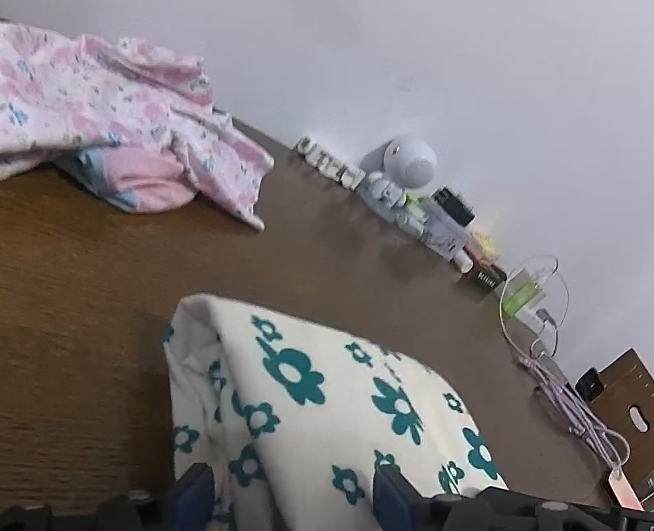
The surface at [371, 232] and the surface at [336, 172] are 12 cm apart.
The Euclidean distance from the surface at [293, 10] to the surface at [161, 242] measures 44 cm.
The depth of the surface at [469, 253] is 92 cm.
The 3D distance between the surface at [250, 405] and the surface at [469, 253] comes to 83 cm.
